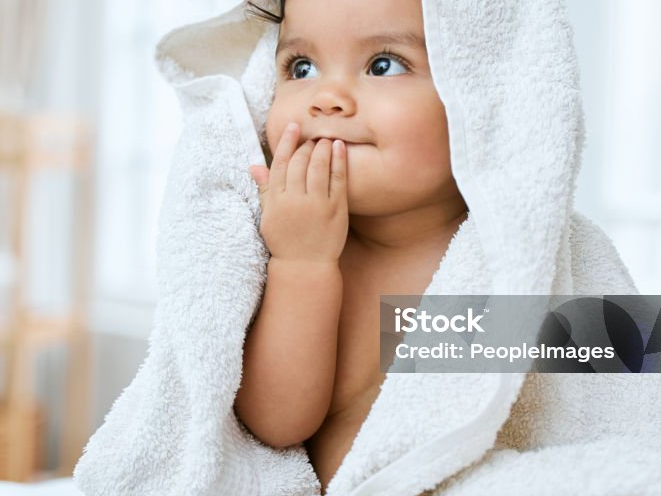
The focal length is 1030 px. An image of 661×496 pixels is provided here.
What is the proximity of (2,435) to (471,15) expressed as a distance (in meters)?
1.57

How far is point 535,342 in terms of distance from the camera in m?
0.75

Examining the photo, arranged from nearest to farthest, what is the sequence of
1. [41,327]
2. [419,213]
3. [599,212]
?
1. [419,213]
2. [599,212]
3. [41,327]

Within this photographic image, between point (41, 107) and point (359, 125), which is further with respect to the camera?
point (41, 107)

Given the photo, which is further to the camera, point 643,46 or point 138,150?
point 138,150

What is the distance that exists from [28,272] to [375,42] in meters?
1.78

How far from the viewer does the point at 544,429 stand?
0.80m

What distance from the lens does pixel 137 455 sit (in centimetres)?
78

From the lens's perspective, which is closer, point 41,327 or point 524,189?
point 524,189

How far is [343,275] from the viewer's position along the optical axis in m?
0.91

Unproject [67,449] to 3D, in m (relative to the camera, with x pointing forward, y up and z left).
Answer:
(2.30, -0.45, 0.59)

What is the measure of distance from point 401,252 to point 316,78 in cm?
17

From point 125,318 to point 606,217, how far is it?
45.2 inches

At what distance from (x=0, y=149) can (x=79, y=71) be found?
15.9 inches

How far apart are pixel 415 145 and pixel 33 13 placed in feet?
5.70

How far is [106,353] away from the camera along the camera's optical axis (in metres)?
2.36

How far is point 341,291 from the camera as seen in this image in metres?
0.84

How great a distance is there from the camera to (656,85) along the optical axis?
6.17ft

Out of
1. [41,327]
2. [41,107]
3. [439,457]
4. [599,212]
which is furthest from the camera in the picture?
[41,107]

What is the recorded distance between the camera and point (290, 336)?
2.66ft

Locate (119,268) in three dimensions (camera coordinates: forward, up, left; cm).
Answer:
(249, -5, 52)

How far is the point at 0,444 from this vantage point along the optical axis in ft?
6.78

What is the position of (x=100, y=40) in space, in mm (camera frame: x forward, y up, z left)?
(2414, 496, 550)
